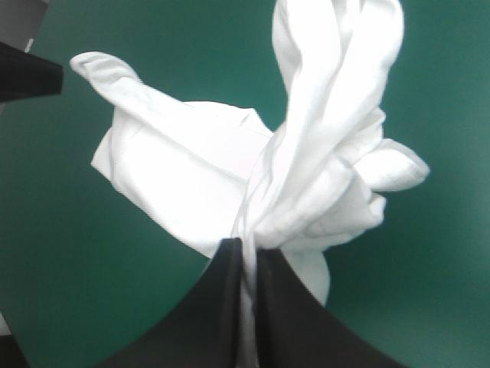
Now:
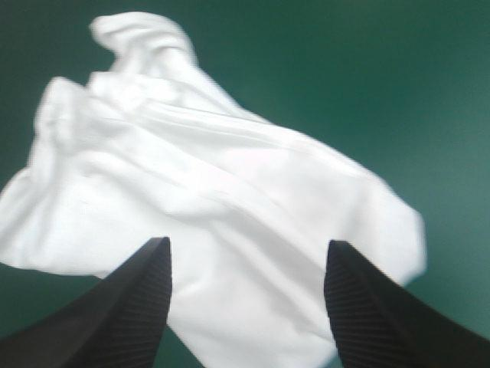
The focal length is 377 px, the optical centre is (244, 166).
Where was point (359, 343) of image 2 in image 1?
on the gripper
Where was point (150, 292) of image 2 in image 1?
on the gripper
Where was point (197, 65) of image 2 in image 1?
[164, 93]
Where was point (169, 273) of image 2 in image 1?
on the gripper
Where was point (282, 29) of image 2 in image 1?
[206, 52]
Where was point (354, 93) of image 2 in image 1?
[252, 70]
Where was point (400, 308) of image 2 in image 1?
on the gripper
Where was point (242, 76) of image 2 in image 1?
[190, 88]
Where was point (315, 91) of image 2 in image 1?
[231, 79]
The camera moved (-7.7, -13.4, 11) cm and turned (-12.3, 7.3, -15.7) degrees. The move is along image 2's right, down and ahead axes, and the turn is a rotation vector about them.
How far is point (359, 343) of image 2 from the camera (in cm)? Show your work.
Same point in image 1: it moves with the camera, so can't triangulate
Depth by eye: about 9.2 cm
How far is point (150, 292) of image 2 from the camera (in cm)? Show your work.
Same point in image 1: it moves with the camera, so can't triangulate
Depth by eye: about 9.9 cm
